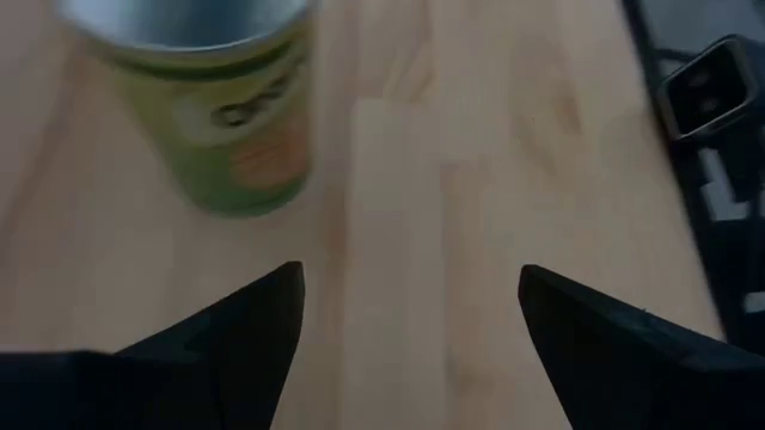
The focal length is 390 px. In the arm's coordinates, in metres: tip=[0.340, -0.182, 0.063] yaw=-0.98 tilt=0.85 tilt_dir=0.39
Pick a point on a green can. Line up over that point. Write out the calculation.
Green can: pixel (215, 108)
Going straight down, the gripper lands at: (374, 333)
Gap right in the image ≈ -0.062 m
Gap up in the image ≈ 0.043 m
Image right, in the arm's axes = (cos(yaw), sin(yaw)) = (cos(-0.98), sin(-0.98)) = (0.557, -0.830)
Image up, in the arm's axes = (-sin(yaw), cos(yaw)) = (0.830, 0.557)
Move = gap right · image right + gap up · image up = -0.062 · (0.557, -0.830) + 0.043 · (0.830, 0.557) = (0.001, 0.075) m
New position = tip + move = (0.340, -0.182) + (0.001, 0.075) = (0.341, -0.107) m
Distance to move = √(0.001² + 0.075²) = 0.075 m
Lined up already (within 0.02 m)? 0.075 ≥ 0.02, so no
